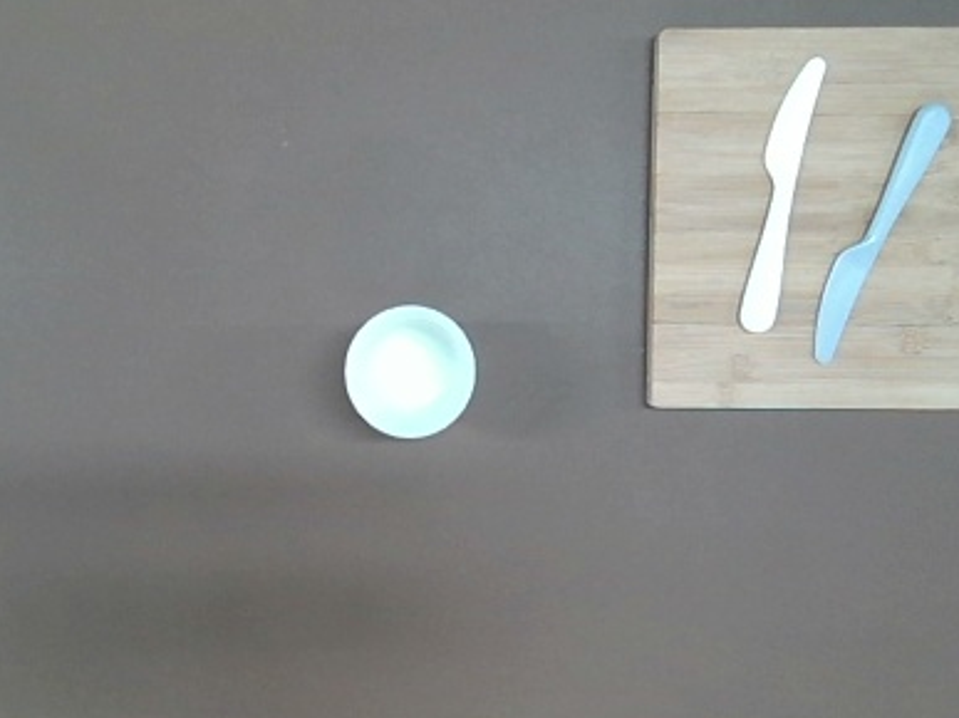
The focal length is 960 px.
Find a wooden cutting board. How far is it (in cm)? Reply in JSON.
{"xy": [947, 330], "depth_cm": 61.3}
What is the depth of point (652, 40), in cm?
61.2
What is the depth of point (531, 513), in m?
0.647
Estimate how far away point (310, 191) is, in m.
0.629
